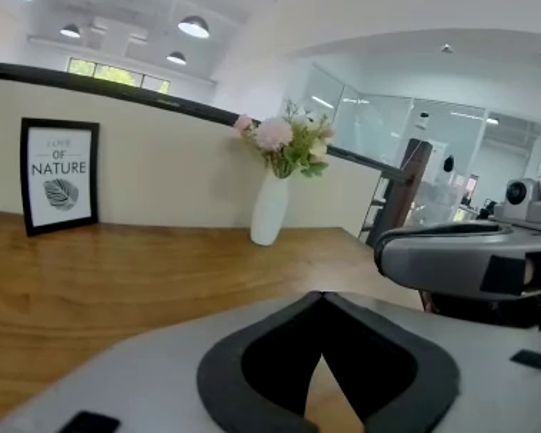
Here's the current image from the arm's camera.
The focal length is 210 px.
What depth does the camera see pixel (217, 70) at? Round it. roughly 4.7 metres
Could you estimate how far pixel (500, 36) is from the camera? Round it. roughly 0.6 metres
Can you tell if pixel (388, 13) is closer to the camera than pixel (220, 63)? yes
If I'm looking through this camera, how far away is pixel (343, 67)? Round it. roughly 3.2 metres
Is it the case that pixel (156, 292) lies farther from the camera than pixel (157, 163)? no
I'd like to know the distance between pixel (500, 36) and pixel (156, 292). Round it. roughly 2.1 metres
